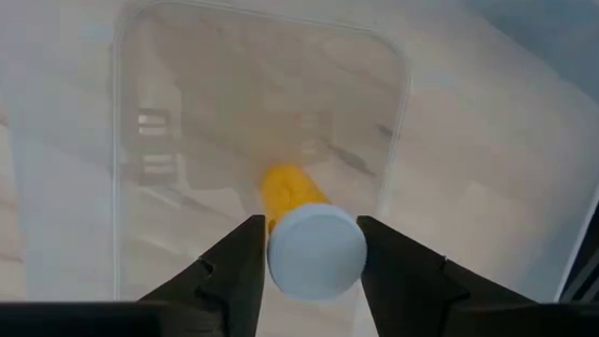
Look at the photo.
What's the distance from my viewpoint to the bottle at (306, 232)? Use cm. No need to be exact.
9 cm.
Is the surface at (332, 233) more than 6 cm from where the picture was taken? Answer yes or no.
yes
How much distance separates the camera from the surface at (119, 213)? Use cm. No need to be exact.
The surface at (119, 213) sits about 15 cm away.
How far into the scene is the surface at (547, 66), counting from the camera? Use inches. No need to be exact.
Somewhere near 7 in.
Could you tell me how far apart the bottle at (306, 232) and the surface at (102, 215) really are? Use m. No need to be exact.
About 0.10 m, straight-line.
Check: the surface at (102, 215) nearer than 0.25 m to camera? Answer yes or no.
yes
